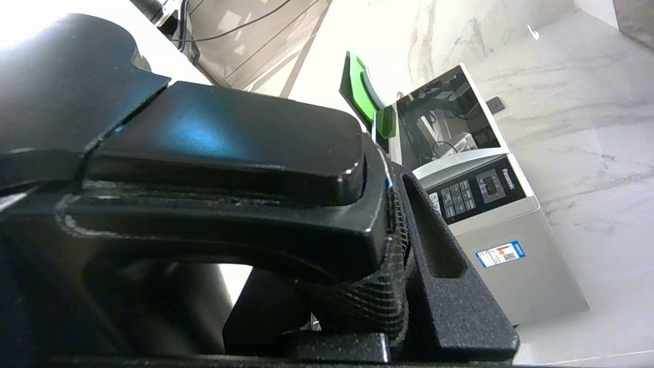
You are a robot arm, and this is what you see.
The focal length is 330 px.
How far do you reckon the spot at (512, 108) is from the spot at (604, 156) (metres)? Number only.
0.393
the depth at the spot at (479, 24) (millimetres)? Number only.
1439
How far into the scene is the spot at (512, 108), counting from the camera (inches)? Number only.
45.9
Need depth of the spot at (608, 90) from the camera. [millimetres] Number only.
960
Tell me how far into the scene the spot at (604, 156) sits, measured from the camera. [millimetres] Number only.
836
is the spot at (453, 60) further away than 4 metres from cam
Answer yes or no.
No.
